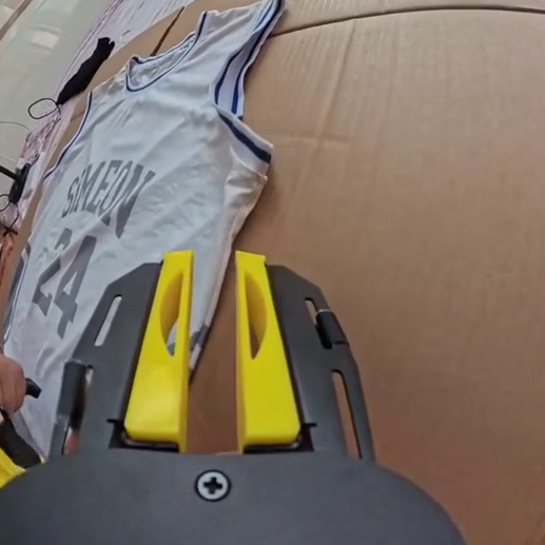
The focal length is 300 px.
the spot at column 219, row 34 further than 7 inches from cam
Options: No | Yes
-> Yes
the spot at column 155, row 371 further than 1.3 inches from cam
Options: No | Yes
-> Yes
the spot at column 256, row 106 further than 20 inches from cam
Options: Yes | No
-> No
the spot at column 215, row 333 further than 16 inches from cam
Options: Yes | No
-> No
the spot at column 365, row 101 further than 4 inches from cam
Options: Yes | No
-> Yes
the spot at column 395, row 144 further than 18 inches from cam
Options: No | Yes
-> No
